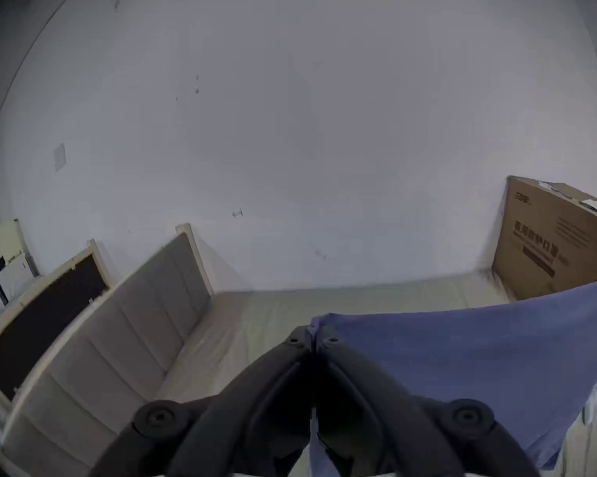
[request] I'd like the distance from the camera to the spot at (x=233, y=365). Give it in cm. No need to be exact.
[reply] 66 cm
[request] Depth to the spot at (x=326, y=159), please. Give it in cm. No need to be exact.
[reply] 79 cm
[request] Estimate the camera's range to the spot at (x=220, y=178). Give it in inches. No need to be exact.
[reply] 34 in
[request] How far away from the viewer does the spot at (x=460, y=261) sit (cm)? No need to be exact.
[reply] 89 cm
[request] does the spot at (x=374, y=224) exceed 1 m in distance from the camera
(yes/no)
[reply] no
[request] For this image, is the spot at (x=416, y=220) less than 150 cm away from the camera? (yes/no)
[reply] yes
